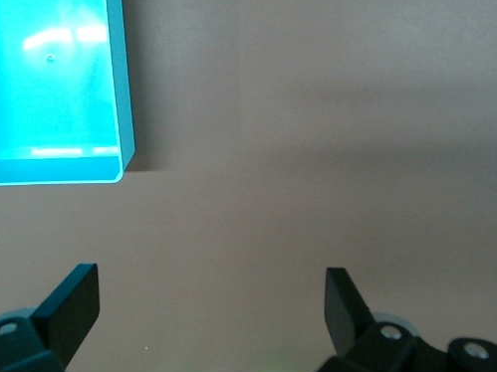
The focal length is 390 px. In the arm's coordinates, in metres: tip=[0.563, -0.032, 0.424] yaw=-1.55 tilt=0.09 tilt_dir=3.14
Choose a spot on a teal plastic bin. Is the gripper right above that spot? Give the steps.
Teal plastic bin: pixel (121, 80)
Spot straight below the gripper: (230, 135)
Gap right in the picture: about -0.147 m
Gap up in the picture: about 0.087 m
Picture right, in the arm's axes = (cos(yaw), sin(yaw)) = (cos(-1.55), sin(-1.55)) = (0.021, -1.000)
Picture up, in the arm's axes = (-sin(yaw), cos(yaw)) = (1.000, 0.021)
Move = gap right * picture right + gap up * picture up = -0.147 * (0.021, -1.000) + 0.087 * (1.000, 0.021) = (0.084, 0.149) m
New position = tip + move = (0.563, -0.032) + (0.084, 0.149) = (0.647, 0.117) m
Distance to move = sqrt(0.084^2 + 0.149^2) = 0.171 m
Lined up (within 0.02 m)? 0.171 >= 0.02, so no
